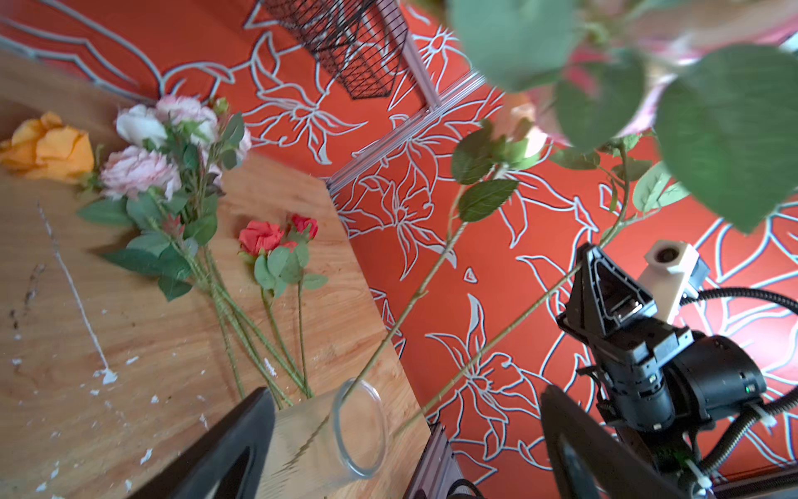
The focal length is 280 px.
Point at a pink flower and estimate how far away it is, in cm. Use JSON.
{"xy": [137, 170], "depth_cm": 30.4}
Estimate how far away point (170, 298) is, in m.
0.301
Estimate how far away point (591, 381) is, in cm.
64.8
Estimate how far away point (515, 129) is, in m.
0.195
